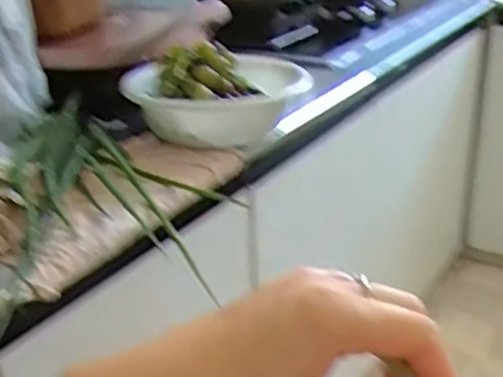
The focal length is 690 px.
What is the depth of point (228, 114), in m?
0.829
